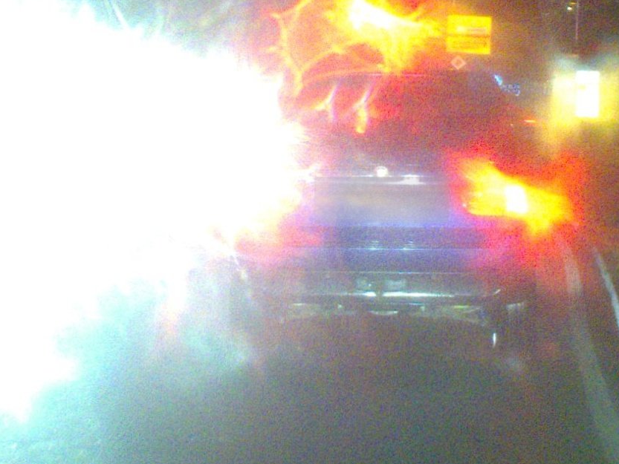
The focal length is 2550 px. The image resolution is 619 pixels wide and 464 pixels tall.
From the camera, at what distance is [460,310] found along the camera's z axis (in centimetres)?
1381

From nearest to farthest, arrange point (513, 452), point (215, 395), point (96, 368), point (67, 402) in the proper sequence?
point (513, 452)
point (67, 402)
point (215, 395)
point (96, 368)

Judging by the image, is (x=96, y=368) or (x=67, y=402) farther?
(x=96, y=368)

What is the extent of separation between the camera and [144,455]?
10.7 m

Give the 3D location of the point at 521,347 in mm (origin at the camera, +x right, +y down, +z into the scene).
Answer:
(1146, 623, 13813)

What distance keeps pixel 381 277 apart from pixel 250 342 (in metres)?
0.80

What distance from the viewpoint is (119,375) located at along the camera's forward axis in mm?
14068

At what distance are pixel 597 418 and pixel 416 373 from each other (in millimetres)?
1475

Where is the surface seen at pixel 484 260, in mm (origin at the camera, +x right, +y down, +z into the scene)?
(951, 157, 13820)

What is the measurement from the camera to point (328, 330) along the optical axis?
13944 millimetres

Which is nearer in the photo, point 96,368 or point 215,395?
point 215,395

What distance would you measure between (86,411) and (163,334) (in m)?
4.11

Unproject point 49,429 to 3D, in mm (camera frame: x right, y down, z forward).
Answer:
(-1203, 907, 11827)

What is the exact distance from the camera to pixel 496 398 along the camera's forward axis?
1368 centimetres

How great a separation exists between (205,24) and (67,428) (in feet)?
9.81

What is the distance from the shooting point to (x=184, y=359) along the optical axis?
45.9ft

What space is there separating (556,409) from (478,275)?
0.84 meters

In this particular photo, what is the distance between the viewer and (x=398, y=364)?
1383cm

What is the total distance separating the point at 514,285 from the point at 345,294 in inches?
36.1

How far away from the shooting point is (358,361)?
45.5 feet

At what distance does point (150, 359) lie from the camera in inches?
553

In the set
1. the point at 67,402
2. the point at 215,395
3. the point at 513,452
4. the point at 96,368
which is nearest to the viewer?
the point at 513,452

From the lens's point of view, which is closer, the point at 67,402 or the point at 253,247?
the point at 67,402
